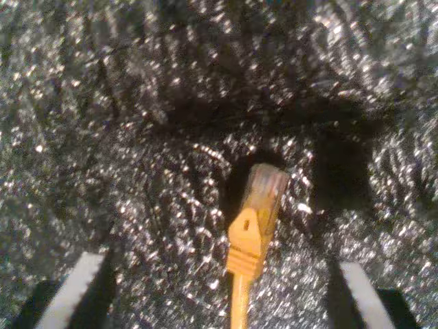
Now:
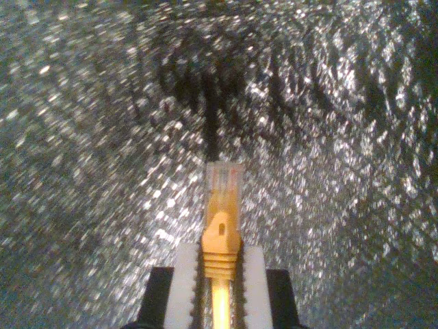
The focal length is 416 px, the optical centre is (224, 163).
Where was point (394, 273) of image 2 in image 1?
out of view
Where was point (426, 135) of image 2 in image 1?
out of view
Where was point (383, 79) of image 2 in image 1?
out of view
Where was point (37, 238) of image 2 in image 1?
out of view
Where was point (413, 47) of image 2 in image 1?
out of view
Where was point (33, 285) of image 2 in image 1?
out of view
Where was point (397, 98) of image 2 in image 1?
out of view
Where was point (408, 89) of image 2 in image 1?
out of view
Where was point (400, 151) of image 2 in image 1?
out of view
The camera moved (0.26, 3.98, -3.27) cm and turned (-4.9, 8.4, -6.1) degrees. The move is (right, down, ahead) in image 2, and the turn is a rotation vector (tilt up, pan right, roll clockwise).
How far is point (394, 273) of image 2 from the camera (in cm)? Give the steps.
In image 1: out of view, so can't triangulate
Depth by eye ≈ 24.8 cm
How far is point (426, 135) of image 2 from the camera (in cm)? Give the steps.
In image 1: out of view, so can't triangulate
Depth by eye ≈ 20.4 cm
